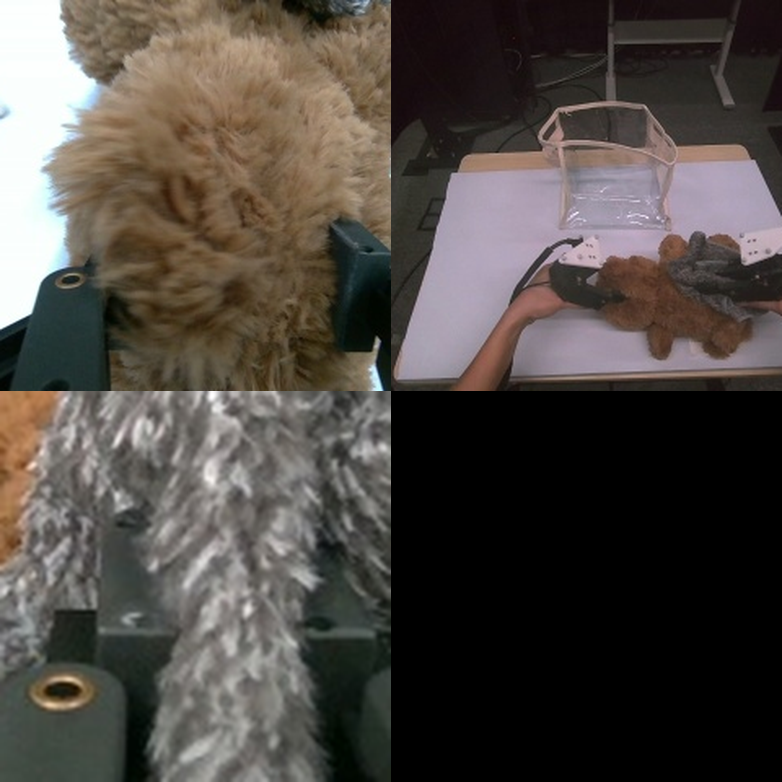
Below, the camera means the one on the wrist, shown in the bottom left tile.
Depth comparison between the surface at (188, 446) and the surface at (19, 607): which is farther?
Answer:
surface at (19, 607)
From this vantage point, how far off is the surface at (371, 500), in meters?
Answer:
0.110
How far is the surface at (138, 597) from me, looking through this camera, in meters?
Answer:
0.084
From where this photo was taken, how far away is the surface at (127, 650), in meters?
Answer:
0.080
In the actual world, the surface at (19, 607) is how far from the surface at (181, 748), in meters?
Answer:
0.044
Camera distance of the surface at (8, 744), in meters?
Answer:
0.066
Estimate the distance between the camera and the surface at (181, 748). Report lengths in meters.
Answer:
0.073
